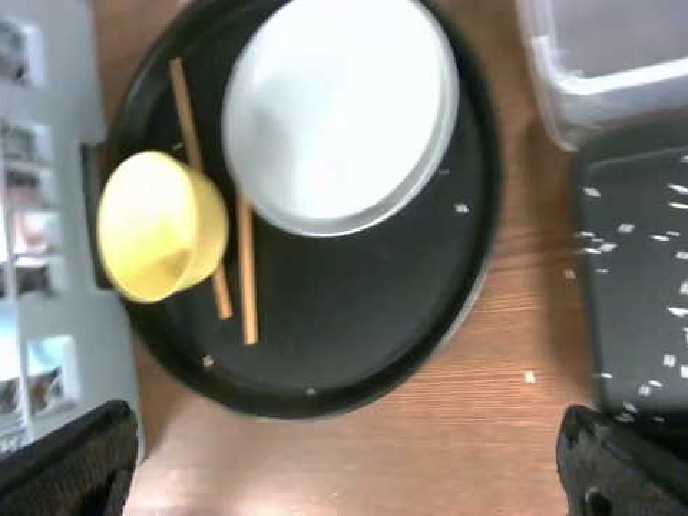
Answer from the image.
- How much extra depth does the large round black tray at pixel (363, 343) have over the shallow black rectangular tray at pixel (634, 288) (cm)?
- The large round black tray at pixel (363, 343) is 7.0 centimetres farther back.
- Camera-to-small yellow bowl at pixel (161, 225) range (cm)?
- That's 42.6 centimetres.
- i need the depth for the pale grey-green round plate at pixel (337, 112)
Give it in cm.
- Close to 36.1 centimetres.
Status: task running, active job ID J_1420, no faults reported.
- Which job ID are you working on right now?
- The active job ID is J_1420.
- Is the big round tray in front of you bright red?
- No, it's black.
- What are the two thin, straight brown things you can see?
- They look like a pair of wooden chopsticks.
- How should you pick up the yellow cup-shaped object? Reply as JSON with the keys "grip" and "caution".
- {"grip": "close gently on its sides or rim", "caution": "avoid knocking the sticks and white dish next to it"}
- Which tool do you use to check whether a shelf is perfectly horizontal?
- A spirit level.
